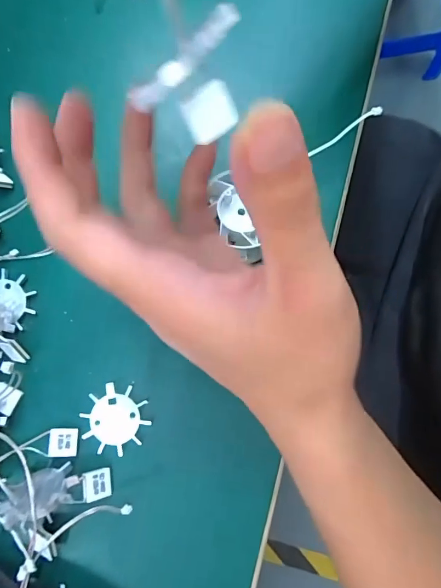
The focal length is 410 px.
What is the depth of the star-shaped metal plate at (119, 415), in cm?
24.3
